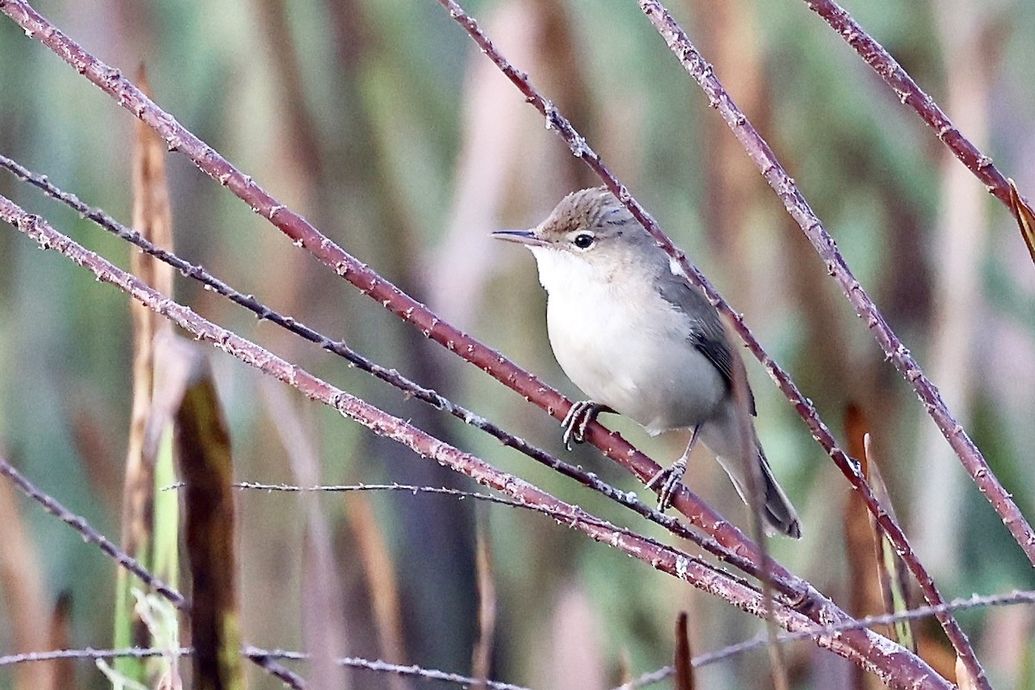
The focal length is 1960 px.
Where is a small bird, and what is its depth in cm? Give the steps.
Pixel: (645, 346)
Opposite edges: (552, 212), (787, 535)
Size in pixels = sqrt((787 - 552)^2 + (535 - 212)^2) = 399 px
True size ≈ 11.5 cm
Distance from the camera = focal length * true size / size in pixels = 1960 * 11.5 / 399 = 56.5 cm
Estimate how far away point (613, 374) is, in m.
0.548
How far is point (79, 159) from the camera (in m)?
0.623
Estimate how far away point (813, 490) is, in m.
0.601
